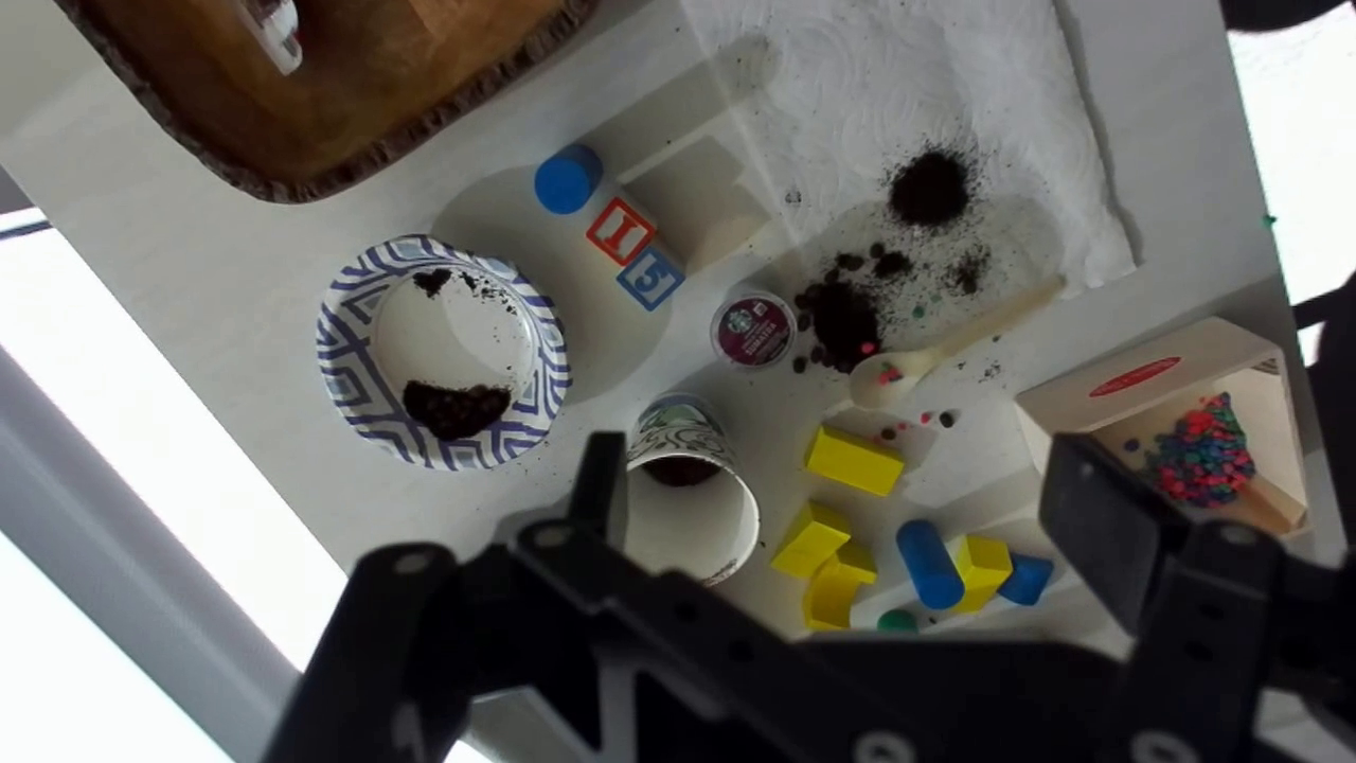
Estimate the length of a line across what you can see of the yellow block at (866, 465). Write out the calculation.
Actual size ~ 6.3 cm
Edges: (810, 445), (898, 477)
Size in pixels = sqrt((898 - 810)**2 + (477 - 445)**2) = 94 px
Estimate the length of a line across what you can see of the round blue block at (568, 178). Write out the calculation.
Actual size ~ 2.8 cm
Edges: (548, 159), (588, 198)
Size in pixels = sqrt((588 - 548)**2 + (198 - 159)**2) = 56 px
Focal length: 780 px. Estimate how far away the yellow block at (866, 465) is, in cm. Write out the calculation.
Depth = focal length * actual size / size in pixels = 780 * 6.3 / 94 = 52.3 cm
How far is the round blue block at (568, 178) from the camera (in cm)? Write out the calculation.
Depth = focal length * actual size / size in pixels = 780 * 2.8 / 56 = 39.0 cm
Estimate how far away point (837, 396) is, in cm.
50.8
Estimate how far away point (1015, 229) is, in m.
0.47
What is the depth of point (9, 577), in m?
0.72
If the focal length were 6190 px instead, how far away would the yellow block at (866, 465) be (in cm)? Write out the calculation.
Depth = focal length * actual size / size in pixels = 6190 * 6.3 / 94 = 414.9 cm
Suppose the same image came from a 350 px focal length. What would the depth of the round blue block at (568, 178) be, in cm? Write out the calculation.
Depth = focal length * actual size / size in pixels = 350 * 2.8 / 56 = 17.5 cm
